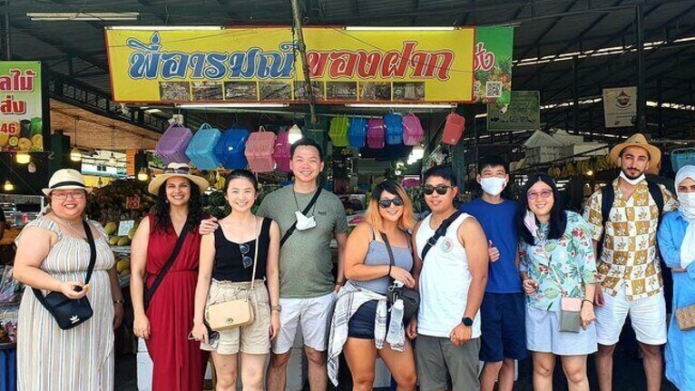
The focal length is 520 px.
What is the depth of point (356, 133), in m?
5.438
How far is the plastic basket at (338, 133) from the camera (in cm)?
543.0
